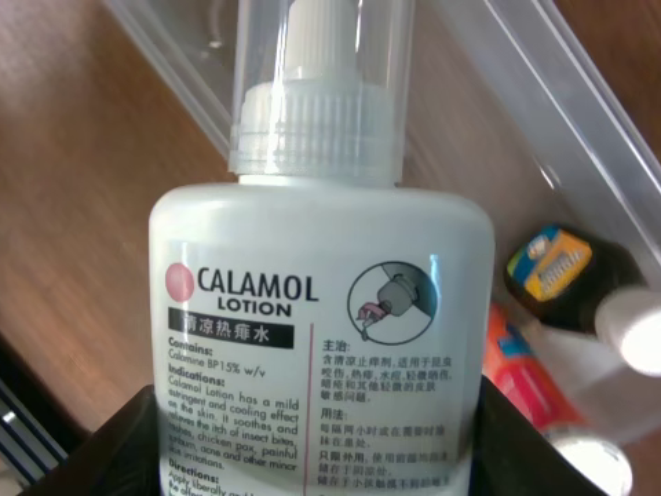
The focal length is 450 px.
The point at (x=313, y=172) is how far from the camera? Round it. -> Estimated at 7 cm.
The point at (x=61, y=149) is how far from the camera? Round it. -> Estimated at 30 cm.
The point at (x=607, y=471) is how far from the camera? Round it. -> Estimated at 17 cm.
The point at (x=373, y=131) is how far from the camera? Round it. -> Estimated at 7 cm.
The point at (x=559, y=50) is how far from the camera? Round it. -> Estimated at 27 cm.
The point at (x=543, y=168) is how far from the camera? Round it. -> Estimated at 28 cm.
